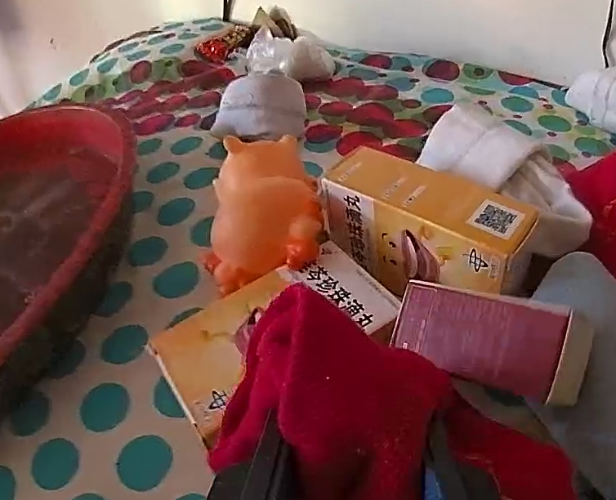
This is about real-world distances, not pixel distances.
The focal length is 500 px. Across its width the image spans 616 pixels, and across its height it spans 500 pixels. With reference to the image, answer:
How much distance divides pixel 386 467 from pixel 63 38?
86.9cm

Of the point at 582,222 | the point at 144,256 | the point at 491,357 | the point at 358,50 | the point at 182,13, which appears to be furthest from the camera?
the point at 182,13

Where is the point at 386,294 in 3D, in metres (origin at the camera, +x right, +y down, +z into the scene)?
(0.029, 0.016, 0.182)

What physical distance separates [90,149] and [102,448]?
0.855 ft

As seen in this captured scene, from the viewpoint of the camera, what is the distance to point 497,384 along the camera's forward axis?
13.7 centimetres

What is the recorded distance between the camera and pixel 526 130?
30.9cm

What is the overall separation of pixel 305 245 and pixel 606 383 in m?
0.122

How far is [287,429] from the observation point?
10.3cm

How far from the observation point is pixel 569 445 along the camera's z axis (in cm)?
13.6

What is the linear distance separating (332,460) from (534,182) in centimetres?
15.6

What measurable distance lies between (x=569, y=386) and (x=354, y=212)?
11.0cm

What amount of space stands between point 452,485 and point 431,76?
1.181 ft

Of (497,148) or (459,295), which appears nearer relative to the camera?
(459,295)

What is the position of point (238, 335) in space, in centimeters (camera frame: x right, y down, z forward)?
(-2.6, 3.1, 17.9)

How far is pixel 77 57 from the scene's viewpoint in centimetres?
73.5

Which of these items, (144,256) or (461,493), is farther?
(144,256)

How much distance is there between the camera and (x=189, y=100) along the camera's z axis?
0.410 meters

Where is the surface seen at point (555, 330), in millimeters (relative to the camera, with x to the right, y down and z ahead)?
(68, 22, 126)

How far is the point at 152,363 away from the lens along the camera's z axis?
0.695 feet

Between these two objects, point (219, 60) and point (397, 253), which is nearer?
point (397, 253)

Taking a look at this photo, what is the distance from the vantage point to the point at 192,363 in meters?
0.173

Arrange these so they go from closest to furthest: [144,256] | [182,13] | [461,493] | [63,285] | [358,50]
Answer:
[461,493], [63,285], [144,256], [358,50], [182,13]

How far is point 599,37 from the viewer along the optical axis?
11.97 inches
